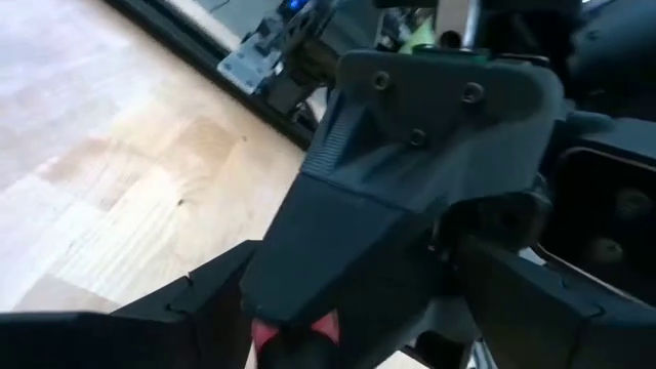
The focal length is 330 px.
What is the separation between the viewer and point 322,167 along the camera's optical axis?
0.079 m

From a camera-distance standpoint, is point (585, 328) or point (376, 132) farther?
point (376, 132)

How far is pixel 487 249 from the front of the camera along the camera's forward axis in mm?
92

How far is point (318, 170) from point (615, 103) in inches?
5.29

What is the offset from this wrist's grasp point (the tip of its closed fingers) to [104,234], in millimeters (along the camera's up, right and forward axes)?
(-10, -151, 95)

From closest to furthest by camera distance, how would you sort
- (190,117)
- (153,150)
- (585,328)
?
(585,328) → (153,150) → (190,117)

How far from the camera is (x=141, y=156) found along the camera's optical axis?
26.1 centimetres

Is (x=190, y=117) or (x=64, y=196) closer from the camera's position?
(x=64, y=196)

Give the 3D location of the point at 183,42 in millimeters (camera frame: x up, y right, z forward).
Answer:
(168, -169, 379)

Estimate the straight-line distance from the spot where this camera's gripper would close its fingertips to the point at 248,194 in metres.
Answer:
0.226

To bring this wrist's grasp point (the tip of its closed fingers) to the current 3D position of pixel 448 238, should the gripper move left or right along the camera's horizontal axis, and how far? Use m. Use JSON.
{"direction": "right", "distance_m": 0.028}

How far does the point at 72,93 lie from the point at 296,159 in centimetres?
23.0

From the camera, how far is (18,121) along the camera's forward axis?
0.213 m

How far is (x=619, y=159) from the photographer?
0.094 m

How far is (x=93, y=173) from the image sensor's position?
22.5 cm

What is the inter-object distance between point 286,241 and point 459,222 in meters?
0.064

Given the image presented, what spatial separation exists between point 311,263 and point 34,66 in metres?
0.302

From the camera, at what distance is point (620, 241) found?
10.0cm

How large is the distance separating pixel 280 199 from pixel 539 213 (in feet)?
0.901

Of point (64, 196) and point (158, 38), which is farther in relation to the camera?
point (158, 38)

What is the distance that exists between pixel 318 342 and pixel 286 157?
338 millimetres

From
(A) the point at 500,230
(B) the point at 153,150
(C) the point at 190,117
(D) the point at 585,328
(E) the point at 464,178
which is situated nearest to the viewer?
(D) the point at 585,328

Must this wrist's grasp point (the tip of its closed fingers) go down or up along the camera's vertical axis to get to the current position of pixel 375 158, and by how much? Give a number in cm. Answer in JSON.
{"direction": "up", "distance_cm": 2.6}

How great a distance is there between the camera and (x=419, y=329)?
10.2cm

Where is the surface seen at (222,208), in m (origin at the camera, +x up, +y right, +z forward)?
(-0.017, -0.092, 0.284)

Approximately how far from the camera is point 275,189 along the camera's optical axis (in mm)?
350

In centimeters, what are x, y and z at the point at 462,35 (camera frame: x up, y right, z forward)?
(4.2, 3.6, 9.0)
